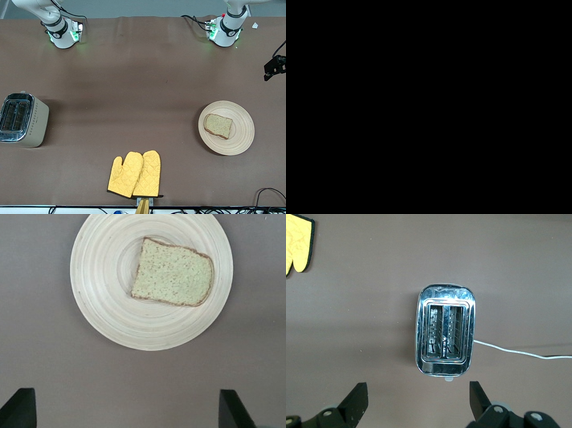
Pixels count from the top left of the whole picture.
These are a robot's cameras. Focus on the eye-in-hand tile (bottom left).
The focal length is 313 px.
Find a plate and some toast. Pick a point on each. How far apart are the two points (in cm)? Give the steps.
Plate: at (103, 272), depth ≈ 60.4 cm
Toast: at (172, 272), depth ≈ 58.6 cm
Offset across the image ≈ 13.2 cm
Depth offset = 60.4 - 58.6 = 1.8 cm
Total distance = sqrt(offset across the image^2 + depth offset^2) = sqrt(13.2^2 + 1.8^2) = 13.3 cm
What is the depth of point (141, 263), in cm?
59.3
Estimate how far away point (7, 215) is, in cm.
60.4
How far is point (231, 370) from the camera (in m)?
0.64
